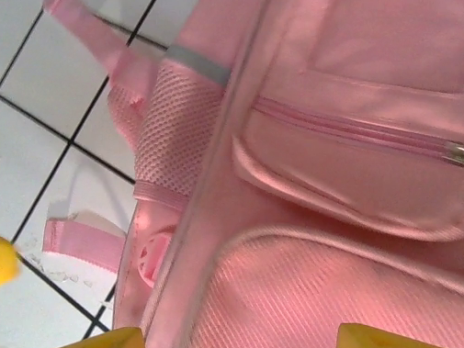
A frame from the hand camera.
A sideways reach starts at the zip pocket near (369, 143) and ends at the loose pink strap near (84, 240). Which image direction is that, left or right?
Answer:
left
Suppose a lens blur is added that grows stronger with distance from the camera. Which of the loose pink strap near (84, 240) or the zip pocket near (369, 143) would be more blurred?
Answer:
the loose pink strap
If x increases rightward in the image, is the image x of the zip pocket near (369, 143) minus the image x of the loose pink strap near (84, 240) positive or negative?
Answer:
positive
